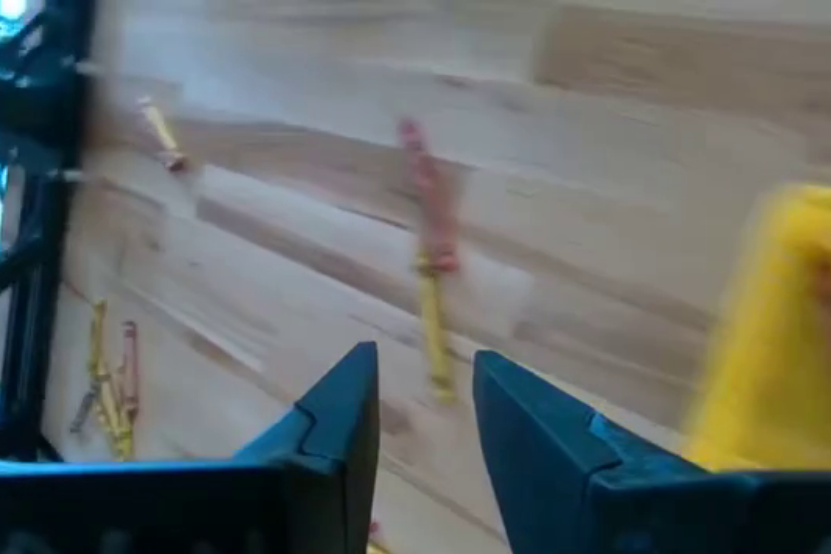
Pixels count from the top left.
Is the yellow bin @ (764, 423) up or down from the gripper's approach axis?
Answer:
Down
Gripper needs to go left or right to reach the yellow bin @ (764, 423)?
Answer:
Right
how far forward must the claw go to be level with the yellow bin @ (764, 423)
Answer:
6.8 cm
